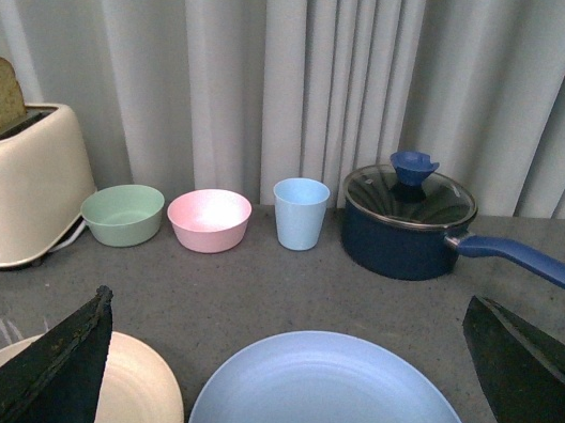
<question>If you swept your gaze across the photo from one side edge to the other, which edge, left or right, should you start from to reach the dark blue lidded pot @ (410, 219) as early as possible?</question>
<answer>right</answer>
<question>Does the dark blue lidded pot @ (410, 219) appear somewhere other than left of the photo's centre?</question>
<answer>yes</answer>
